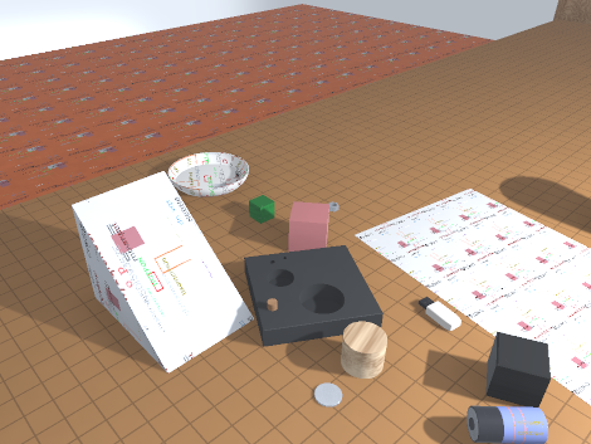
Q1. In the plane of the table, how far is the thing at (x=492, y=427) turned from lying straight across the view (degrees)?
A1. 0

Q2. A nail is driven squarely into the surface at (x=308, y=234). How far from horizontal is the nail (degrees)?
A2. 0

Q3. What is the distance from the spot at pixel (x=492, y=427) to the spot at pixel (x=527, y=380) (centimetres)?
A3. 5.3

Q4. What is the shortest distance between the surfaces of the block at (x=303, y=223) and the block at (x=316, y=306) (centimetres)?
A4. 1.3

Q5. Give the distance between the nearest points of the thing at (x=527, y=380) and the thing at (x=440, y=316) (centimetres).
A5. 4.3

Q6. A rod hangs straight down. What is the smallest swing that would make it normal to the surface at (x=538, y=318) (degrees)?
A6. 0

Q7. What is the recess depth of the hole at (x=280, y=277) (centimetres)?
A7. 1.1

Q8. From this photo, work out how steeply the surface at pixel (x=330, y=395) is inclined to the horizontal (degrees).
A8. 0

